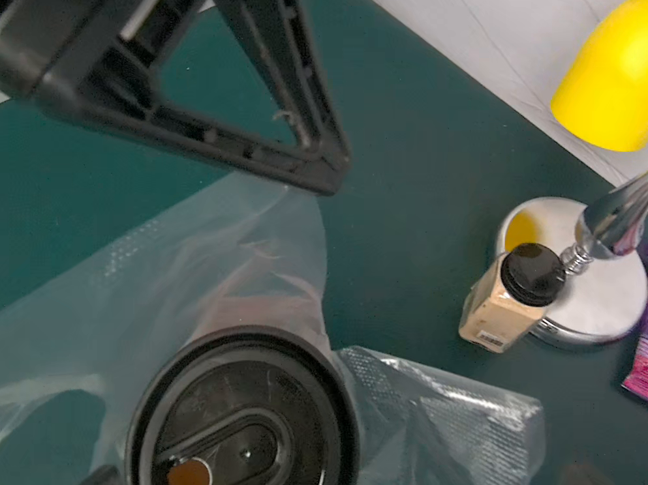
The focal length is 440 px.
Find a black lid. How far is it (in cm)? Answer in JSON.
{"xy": [533, 274], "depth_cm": 31.5}
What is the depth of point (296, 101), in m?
0.114
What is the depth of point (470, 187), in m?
0.486
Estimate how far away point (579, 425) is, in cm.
37.4
